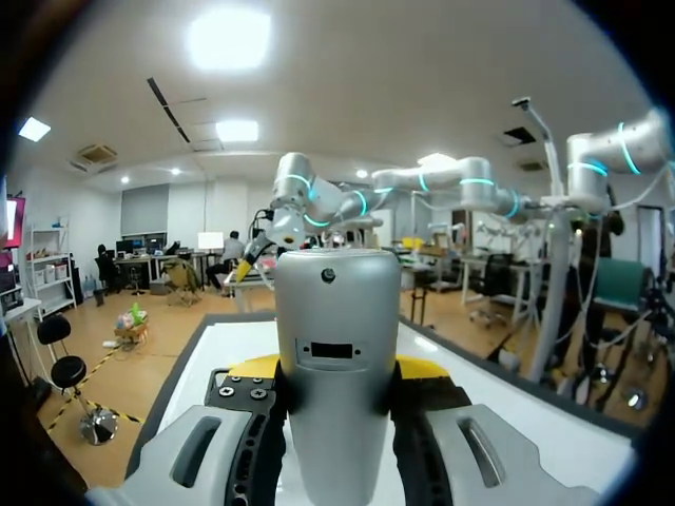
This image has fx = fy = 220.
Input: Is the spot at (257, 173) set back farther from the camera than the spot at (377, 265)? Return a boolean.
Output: True
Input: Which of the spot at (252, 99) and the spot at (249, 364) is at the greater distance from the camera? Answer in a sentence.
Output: The spot at (252, 99), it's more distant.
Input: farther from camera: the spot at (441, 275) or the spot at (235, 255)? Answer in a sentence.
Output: I'd go with the spot at (441, 275).
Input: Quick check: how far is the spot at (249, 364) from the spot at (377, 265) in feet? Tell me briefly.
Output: Just about 0.2 feet.
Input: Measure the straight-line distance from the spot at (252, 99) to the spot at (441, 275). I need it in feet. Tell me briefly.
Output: Around 14.9 feet.
